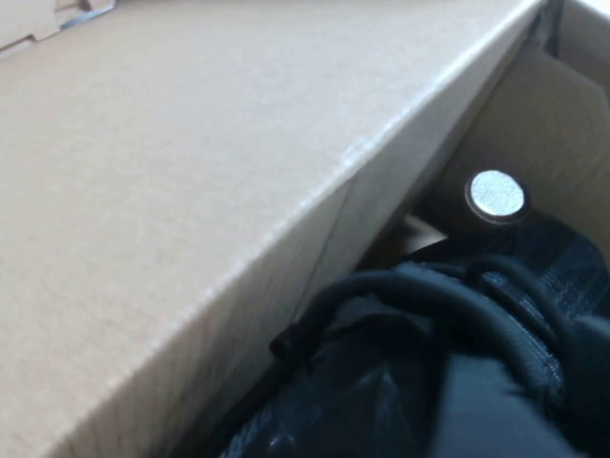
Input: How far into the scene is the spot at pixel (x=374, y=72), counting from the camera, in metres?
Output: 0.163
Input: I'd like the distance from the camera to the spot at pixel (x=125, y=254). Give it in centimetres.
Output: 11.2
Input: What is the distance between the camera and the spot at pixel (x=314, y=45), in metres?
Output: 0.186
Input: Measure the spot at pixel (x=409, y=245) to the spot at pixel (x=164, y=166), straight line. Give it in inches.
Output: 6.9
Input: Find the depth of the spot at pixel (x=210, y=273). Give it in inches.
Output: 4.2
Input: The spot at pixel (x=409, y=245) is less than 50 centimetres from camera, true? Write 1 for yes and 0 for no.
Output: 1
